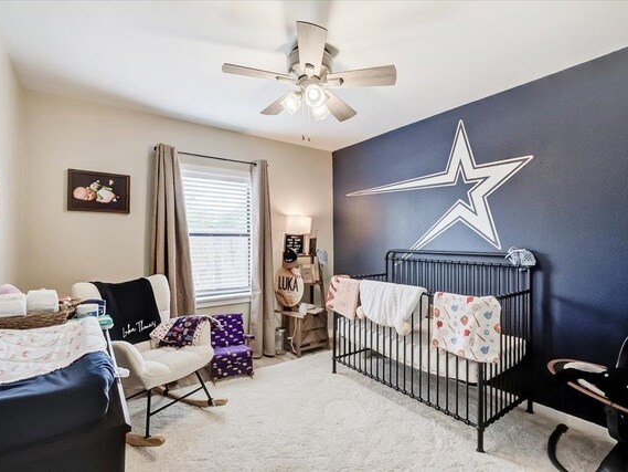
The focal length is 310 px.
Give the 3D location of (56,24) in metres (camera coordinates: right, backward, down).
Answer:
(-1.46, -1.77, -1.20)

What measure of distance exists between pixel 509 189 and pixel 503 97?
753mm

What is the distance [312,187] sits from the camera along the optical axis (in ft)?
13.6

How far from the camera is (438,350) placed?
2116mm

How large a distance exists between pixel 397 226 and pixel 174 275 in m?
2.35

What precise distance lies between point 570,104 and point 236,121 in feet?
9.06

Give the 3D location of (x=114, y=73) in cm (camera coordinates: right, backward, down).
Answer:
(-146, -228, -119)

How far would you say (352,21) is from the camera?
5.73ft

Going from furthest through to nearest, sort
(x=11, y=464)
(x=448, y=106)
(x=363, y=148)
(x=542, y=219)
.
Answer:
(x=363, y=148) > (x=448, y=106) > (x=542, y=219) > (x=11, y=464)

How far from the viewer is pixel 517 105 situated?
2.50 m

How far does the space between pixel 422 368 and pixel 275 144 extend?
2867mm

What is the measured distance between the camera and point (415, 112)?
3018 mm

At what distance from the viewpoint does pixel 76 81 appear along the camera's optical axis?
2.38 meters

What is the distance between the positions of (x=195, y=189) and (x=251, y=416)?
221 cm

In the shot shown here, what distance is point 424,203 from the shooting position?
10.6 feet

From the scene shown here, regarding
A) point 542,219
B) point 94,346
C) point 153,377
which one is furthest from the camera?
point 542,219

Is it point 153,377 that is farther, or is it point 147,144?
point 147,144

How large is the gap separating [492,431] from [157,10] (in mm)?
3244

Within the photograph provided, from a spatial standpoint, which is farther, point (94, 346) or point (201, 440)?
point (201, 440)

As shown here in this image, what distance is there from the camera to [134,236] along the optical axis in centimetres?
295

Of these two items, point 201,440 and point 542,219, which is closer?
point 201,440

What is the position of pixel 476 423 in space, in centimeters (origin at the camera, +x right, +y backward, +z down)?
(106, -208, 123)

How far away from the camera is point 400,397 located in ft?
8.39
